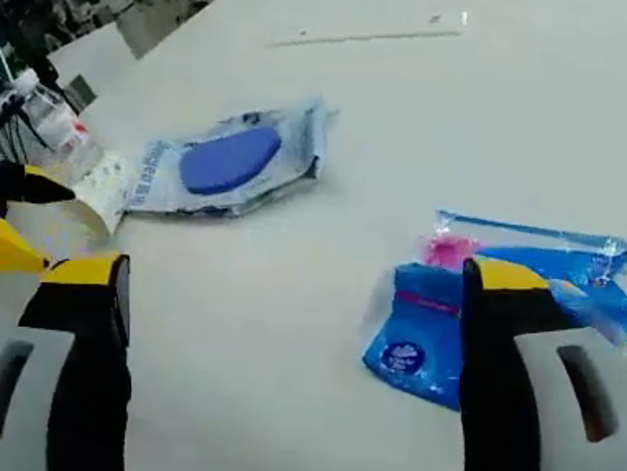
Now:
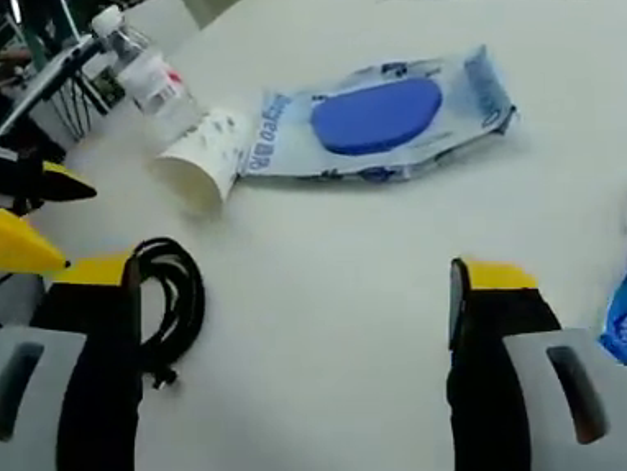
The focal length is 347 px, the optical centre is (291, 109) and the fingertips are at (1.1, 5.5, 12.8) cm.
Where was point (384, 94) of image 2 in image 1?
[235, 142]
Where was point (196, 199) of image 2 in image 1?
[96, 230]
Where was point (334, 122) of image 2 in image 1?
[194, 167]
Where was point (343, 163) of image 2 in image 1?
[193, 201]
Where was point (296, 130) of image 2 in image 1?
[168, 173]
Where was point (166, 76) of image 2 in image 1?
[73, 127]
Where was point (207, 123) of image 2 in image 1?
[99, 169]
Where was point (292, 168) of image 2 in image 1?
[159, 205]
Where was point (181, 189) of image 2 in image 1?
[85, 221]
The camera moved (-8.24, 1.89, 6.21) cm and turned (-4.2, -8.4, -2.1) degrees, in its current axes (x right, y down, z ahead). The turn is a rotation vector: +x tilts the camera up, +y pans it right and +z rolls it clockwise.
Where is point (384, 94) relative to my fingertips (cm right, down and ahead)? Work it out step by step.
In image 1: (235, 142)
Lens distortion: small
Without the rotation = (235, 142) rotated by (4.2, 8.4, 2.1) degrees = (286, 115)
Parallax in x = 286 - 384 = -98 px
Pixels from centre = 286 - 291 = -5 px
Depth = (focal length * move right - pixels from centre * move ahead) / parallax = (347 * (-8.24) - (-5) * 6.21) / (-98) = (-2859.28 - (-31.05)) / (-98) = -2828.23 / (-98) = 28.9 cm
Right of the camera ≈ 7.9 cm
Down from the camera ≈ -1.3 cm
Offset = (right, down, depth) - fingertips = (7.9, -1.3, 28.9) - (1.1, 5.5, 12.8) = (6.8, -6.8, 16.1) cm
Between the fingers? no
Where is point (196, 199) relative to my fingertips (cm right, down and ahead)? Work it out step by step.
In image 1: (96, 230)
Lens distortion: too large to triangulate
Estimated depth ≈ 27.5 cm
Right of the camera ≈ -8.0 cm
Down from the camera ≈ 7.5 cm
Offset = (right, down, depth) - fingertips = (-8.0, 7.5, 27.5) - (1.1, 5.5, 12.8) = (-9.1, 2.0, 14.7) cm
Between the fingers? no
